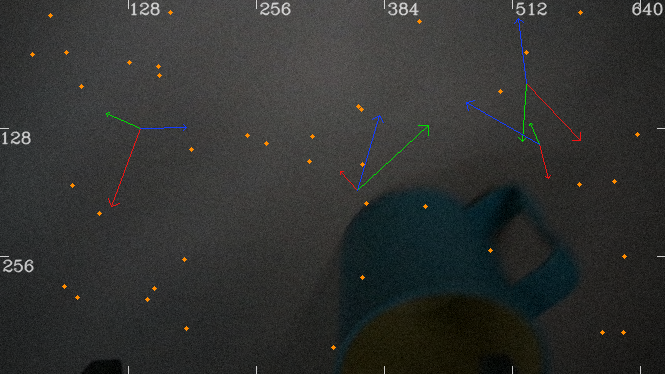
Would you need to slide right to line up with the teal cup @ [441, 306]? Yes.
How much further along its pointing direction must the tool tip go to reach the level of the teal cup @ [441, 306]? 13.9 cm.
